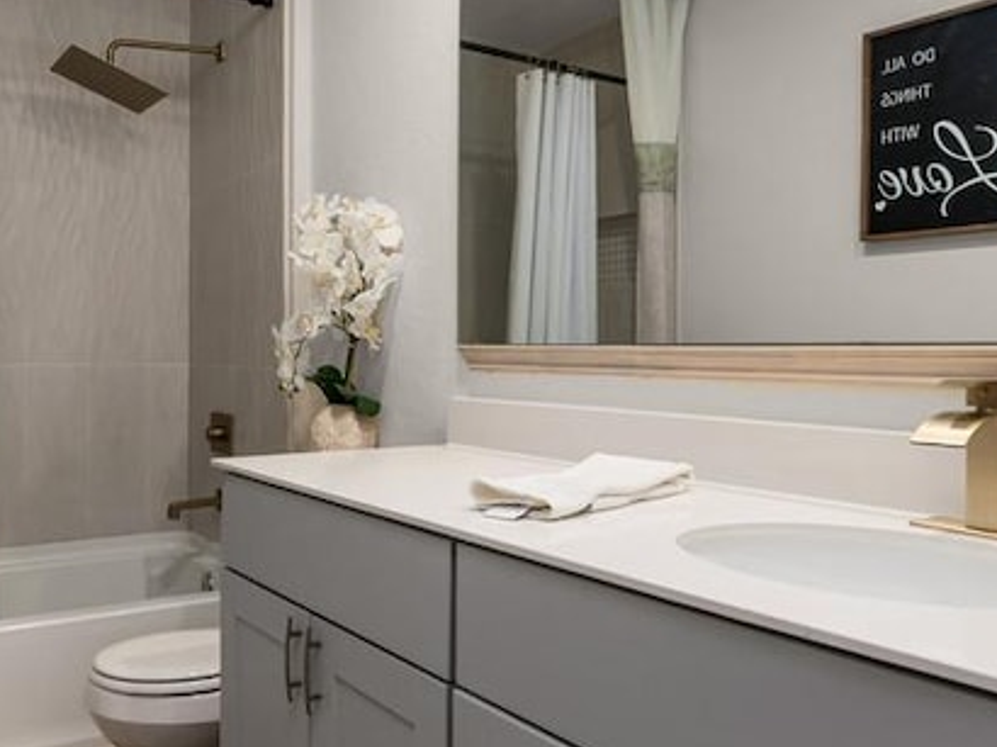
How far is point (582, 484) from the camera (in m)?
1.334
